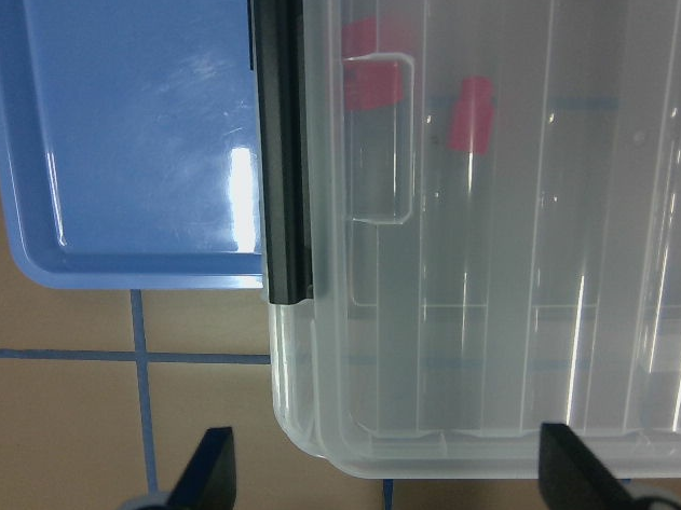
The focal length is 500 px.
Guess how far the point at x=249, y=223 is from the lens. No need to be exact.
435 mm

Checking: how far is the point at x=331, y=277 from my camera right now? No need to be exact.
271 mm

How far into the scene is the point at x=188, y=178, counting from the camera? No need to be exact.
427 mm

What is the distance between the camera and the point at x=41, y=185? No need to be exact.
426 mm

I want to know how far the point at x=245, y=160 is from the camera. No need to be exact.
421 mm

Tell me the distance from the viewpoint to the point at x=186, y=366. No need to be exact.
473 mm

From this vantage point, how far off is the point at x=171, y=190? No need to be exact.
429 mm

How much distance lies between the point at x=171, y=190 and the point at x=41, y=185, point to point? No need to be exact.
108 mm

